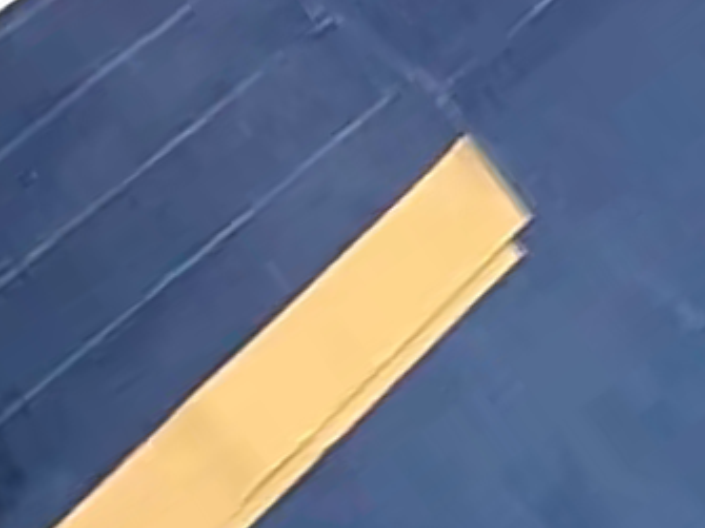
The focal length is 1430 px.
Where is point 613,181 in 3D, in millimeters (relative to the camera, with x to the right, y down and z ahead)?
(113, -36, 617)

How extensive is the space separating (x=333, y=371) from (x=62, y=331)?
11.5cm

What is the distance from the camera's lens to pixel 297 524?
1.880 feet

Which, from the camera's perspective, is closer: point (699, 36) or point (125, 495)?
point (125, 495)

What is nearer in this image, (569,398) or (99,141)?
(569,398)

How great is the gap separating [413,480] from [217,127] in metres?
0.18

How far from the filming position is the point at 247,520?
572 mm

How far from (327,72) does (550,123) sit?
103 millimetres

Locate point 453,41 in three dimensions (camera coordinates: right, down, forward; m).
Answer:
(0.046, -0.102, 0.649)

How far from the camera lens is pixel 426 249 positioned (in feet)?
1.98

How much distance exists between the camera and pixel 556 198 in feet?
2.00

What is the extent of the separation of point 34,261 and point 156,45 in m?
0.12

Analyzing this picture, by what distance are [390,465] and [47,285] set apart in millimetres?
165

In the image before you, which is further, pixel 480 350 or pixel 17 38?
pixel 17 38

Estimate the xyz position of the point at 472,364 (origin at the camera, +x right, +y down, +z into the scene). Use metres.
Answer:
(0.049, 0.041, 0.586)

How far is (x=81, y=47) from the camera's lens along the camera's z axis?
2.146 feet

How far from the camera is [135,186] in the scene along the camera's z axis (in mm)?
630

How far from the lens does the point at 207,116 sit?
641mm

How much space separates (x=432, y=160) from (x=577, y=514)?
6.43 inches

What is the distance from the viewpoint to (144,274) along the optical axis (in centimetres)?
61.1

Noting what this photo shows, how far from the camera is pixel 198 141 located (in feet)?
2.09
